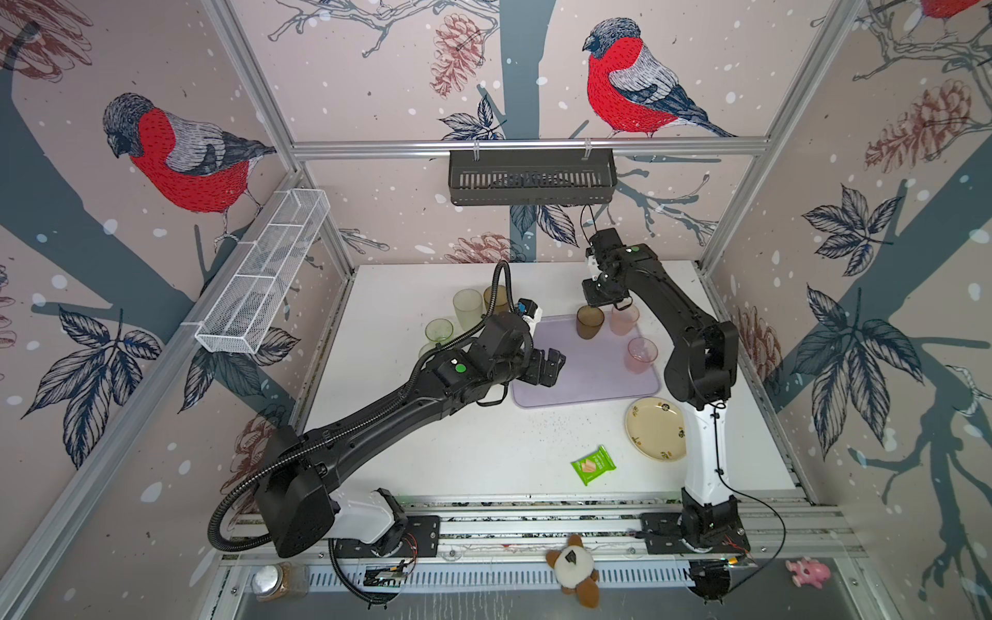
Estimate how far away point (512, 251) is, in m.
1.24
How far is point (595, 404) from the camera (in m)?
0.92
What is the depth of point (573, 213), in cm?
113.3
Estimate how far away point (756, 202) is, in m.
1.02
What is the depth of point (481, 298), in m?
1.01
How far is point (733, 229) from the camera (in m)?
1.12
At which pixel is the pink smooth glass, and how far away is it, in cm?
(637, 360), 92.2 cm
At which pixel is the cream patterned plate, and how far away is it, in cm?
(655, 427), 87.3 cm
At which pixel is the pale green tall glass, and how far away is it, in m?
(473, 309), 0.980 m
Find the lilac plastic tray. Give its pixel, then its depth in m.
(598, 372), 0.996 m
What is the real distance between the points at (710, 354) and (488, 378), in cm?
37.9
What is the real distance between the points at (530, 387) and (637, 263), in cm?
42.0
